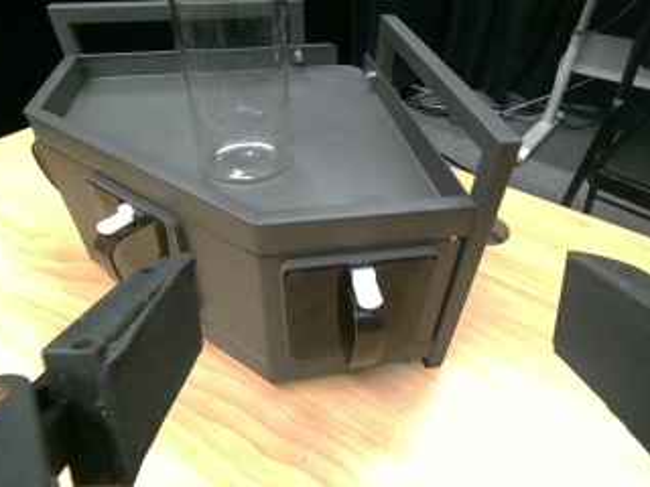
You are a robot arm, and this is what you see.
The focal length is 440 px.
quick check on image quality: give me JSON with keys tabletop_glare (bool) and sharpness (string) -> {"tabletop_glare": true, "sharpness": "slightly soft"}
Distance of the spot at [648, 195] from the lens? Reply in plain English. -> Estimated at 83.6 centimetres.
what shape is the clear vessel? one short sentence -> It's a tall cylinder.
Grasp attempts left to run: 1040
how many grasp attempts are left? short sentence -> There are 1040 grasp attempts left to run.
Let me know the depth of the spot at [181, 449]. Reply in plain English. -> Looks like 27.2 centimetres.
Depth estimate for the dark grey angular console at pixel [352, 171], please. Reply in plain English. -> It's 27.7 centimetres away.
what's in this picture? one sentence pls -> A dark grey angular unit with black-handled panels and a clear glass vessel on top sits on a light wooden table, with dark gripper fingers at the left and right edges.
